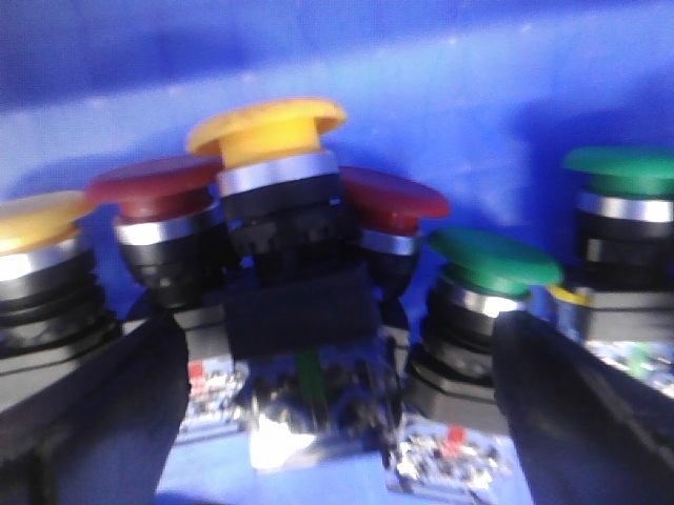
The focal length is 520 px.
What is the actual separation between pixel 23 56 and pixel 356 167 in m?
0.101

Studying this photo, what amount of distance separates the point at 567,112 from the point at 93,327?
6.13 inches

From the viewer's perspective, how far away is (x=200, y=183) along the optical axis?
0.135 metres

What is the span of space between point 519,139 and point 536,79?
0.019 m

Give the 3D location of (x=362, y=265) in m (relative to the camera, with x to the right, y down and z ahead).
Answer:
(0.006, 0.008, 0.119)

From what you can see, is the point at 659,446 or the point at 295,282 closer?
the point at 659,446

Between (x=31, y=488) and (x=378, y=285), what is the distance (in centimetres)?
8.9

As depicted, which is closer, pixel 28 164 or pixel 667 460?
pixel 667 460

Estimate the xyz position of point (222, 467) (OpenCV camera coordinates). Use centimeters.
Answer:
(-3.7, 7.6, 16.8)

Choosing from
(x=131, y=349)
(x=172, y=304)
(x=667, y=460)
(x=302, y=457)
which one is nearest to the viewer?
(x=667, y=460)

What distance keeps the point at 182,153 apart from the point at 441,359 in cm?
9.8

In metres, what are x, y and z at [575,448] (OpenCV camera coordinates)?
(0.038, 0.034, 0.083)

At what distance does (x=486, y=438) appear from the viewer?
6.06 inches

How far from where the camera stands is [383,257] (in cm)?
13.6

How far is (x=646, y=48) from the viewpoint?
16.5 centimetres

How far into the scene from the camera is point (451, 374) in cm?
15.0

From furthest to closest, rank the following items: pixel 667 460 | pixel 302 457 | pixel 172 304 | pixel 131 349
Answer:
pixel 172 304 → pixel 302 457 → pixel 131 349 → pixel 667 460

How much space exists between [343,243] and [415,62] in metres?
0.065

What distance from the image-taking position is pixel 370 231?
0.446 ft

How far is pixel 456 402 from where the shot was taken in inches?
5.80

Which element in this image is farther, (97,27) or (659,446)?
(97,27)

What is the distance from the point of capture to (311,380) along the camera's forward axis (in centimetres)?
11.5

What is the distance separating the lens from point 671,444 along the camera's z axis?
0.067 metres
